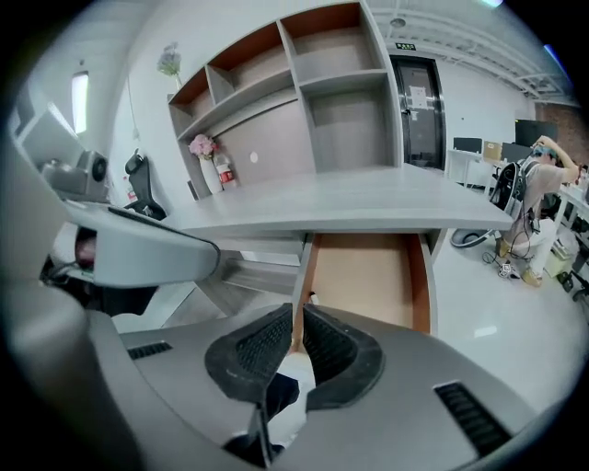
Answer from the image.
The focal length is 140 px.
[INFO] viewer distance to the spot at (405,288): 181 millimeters.
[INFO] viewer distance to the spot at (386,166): 344 millimeters.
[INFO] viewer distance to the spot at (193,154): 554 millimeters.
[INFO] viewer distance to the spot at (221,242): 280 millimeters.
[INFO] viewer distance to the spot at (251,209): 222 millimeters.
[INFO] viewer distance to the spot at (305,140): 473 millimeters.
